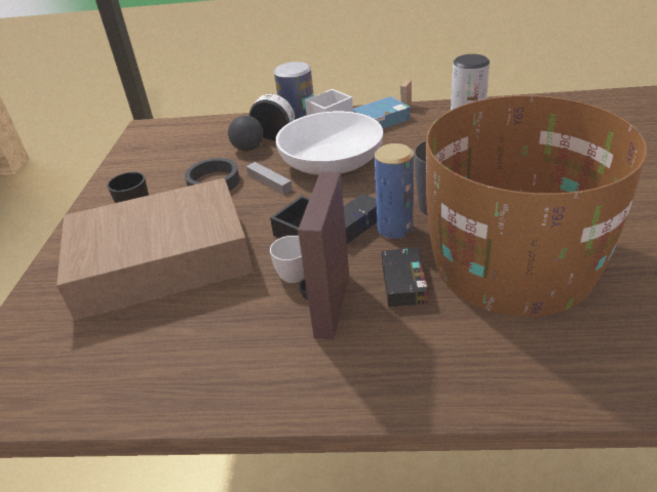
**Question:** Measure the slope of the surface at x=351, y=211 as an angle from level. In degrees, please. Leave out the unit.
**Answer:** 0

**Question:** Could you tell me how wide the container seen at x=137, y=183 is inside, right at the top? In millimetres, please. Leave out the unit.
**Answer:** 57

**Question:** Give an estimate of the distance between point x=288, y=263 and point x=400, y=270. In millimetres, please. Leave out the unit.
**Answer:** 147

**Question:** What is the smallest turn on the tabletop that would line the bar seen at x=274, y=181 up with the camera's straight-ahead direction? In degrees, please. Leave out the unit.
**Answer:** 39

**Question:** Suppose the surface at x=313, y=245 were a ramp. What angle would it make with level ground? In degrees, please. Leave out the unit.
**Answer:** 90

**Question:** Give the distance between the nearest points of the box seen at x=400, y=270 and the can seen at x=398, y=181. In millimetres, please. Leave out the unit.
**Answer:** 48

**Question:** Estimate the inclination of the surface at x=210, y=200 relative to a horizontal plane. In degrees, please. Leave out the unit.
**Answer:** 0

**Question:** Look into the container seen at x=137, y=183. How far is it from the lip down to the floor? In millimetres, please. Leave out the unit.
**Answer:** 42

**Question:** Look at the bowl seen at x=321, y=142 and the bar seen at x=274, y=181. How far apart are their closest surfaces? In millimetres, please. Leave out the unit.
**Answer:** 24

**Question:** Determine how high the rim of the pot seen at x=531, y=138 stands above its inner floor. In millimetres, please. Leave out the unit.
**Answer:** 185

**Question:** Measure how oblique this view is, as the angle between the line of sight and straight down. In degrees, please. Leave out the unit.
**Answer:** 52

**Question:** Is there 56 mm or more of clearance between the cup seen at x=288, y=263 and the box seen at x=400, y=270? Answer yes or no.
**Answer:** Yes

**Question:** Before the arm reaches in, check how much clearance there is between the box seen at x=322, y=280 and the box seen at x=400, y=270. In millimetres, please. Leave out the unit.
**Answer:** 46

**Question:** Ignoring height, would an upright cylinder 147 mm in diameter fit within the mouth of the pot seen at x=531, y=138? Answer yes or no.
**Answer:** Yes

